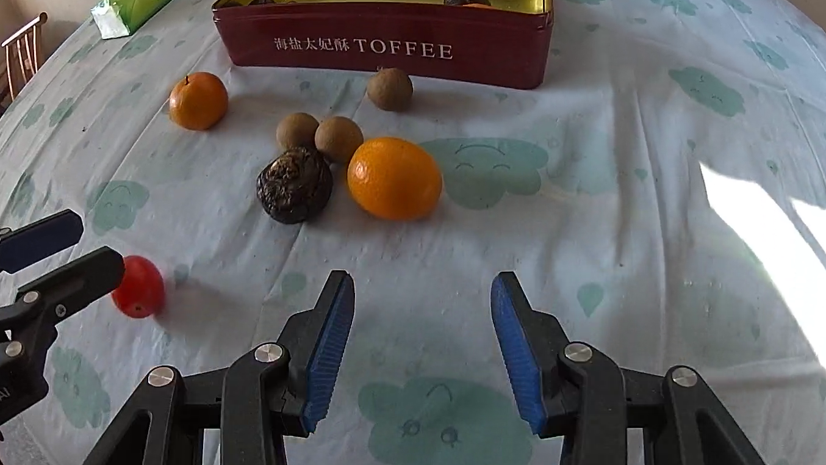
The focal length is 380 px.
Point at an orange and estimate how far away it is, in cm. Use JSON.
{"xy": [395, 179], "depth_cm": 15.0}
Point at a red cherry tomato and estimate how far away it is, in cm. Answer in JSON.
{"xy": [141, 295], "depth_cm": 13.2}
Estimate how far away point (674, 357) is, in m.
0.119
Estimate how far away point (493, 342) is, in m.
0.135
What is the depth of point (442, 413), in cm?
12.0
